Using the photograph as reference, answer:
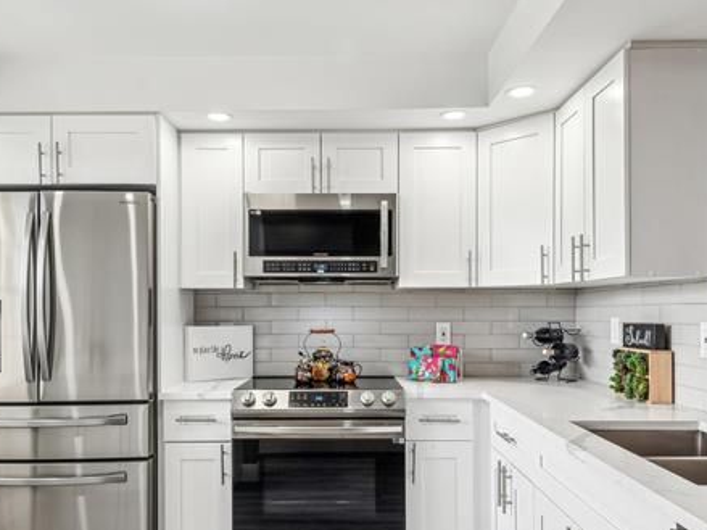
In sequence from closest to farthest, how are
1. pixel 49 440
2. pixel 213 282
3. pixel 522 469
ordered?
1. pixel 522 469
2. pixel 49 440
3. pixel 213 282

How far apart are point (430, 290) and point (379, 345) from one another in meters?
0.42

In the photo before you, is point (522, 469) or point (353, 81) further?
point (353, 81)

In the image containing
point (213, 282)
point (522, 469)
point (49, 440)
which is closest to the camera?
point (522, 469)

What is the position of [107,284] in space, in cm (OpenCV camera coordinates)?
(-110, 9, 285)

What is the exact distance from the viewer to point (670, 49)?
2.33 m

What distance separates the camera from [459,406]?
2.97 meters

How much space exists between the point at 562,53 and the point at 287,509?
85.9 inches

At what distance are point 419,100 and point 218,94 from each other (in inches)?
36.7

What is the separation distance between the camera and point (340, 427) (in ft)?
9.42

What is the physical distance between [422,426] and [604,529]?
1452mm

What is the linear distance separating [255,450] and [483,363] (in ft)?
4.65

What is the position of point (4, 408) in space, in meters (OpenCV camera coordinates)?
(-1.55, 0.64, 2.77)

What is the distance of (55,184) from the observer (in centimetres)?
303

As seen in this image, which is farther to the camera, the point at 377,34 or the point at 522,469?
the point at 377,34

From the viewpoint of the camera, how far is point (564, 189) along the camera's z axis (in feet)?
9.69

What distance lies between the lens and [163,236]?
302 centimetres

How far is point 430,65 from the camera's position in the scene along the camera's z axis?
3.08 meters

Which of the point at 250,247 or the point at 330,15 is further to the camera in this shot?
the point at 250,247

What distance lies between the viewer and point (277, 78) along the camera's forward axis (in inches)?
120

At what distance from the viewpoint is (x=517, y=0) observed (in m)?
2.53

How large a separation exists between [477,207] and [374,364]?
102 centimetres

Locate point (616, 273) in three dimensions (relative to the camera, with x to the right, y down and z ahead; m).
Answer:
(0.96, 0.04, 2.39)
